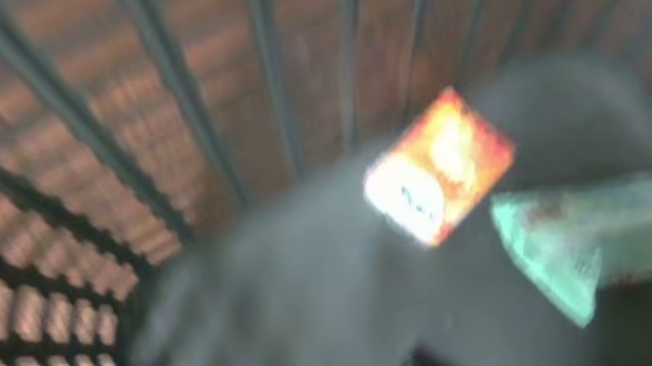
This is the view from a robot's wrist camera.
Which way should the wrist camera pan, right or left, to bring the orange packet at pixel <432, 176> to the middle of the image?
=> right
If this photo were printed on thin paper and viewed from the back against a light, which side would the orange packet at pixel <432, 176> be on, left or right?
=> left
